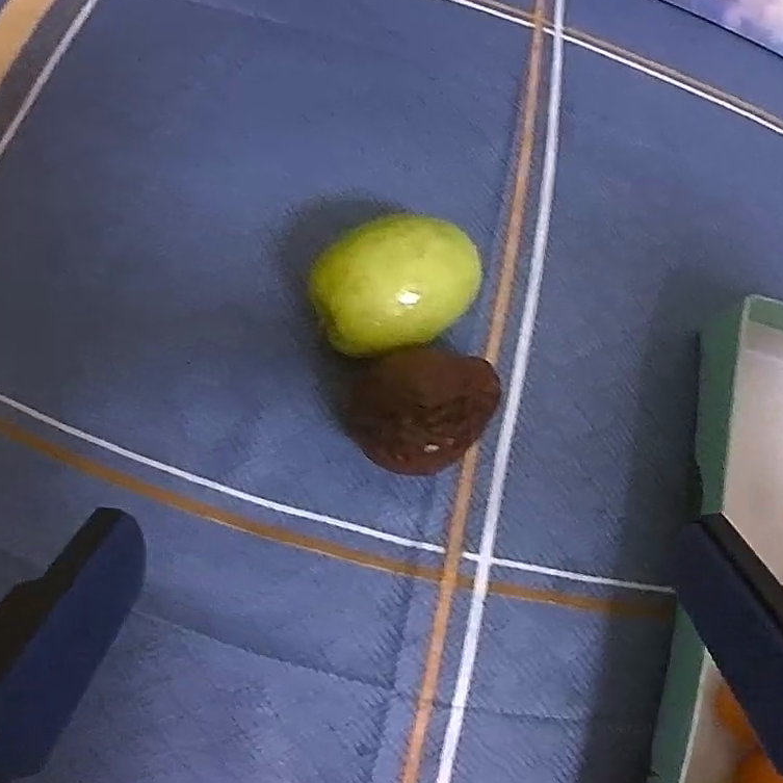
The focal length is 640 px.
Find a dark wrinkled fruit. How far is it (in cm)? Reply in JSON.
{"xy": [425, 412], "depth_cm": 16.2}
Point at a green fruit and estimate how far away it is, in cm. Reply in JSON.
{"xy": [396, 284], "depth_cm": 17.0}
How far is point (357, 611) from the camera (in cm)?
16.4
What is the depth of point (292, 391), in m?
0.185
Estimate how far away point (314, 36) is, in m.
0.239
